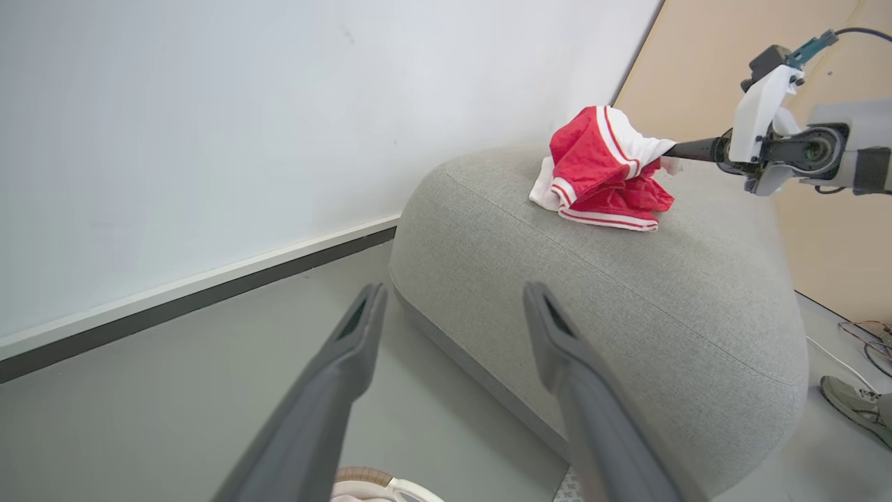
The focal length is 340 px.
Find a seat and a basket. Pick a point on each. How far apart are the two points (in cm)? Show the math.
Seat: pixel (628, 300), depth ≈ 37.5 cm
Basket: pixel (362, 477), depth ≈ 31.5 cm
Offset in the image plane ≈ 32.6 cm
Depth offset = 37.5 − 31.5 = 6.0 cm
Straight-line distance = √(offset in the image plane² + depth offset²) = √(32.6² + 6.0²) = 33.1 cm
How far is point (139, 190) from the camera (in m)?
0.41
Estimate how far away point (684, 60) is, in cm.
119.7
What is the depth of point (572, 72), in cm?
105.2
